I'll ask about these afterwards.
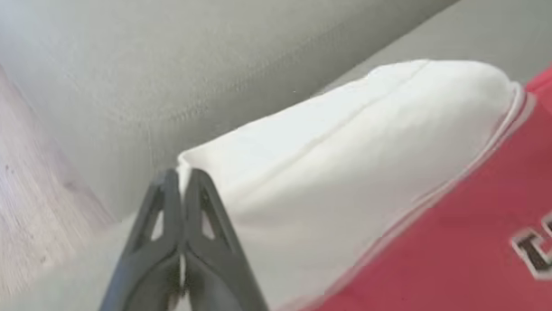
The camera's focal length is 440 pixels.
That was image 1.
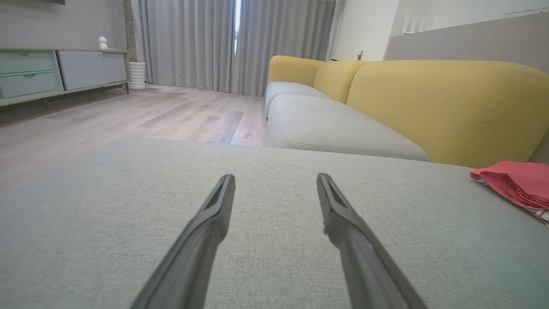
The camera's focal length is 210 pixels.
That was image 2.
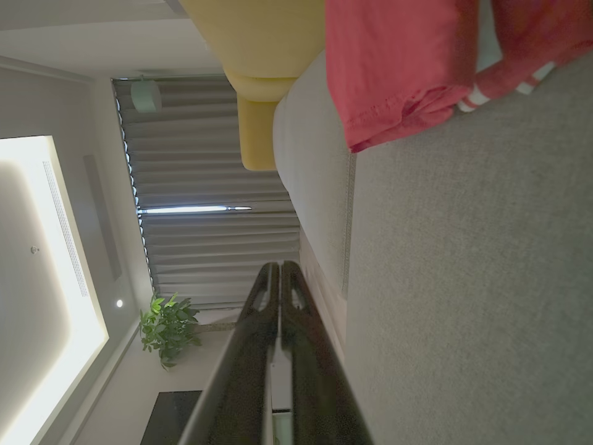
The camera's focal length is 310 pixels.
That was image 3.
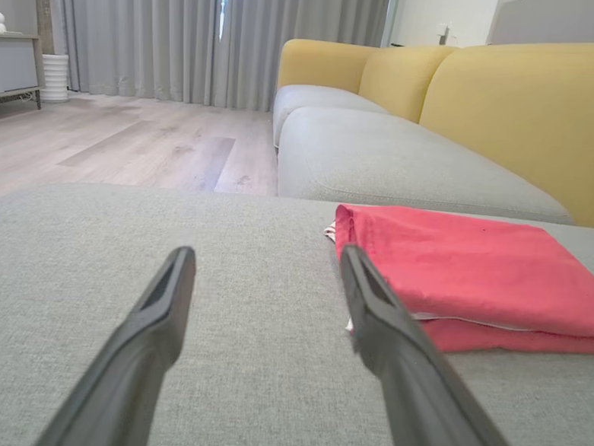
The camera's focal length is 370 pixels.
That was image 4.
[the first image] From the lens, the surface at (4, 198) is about 876 millimeters away.
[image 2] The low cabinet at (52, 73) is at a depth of 1546 millimeters.
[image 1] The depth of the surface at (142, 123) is 459 millimeters.
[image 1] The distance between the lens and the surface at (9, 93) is 1231 millimeters.
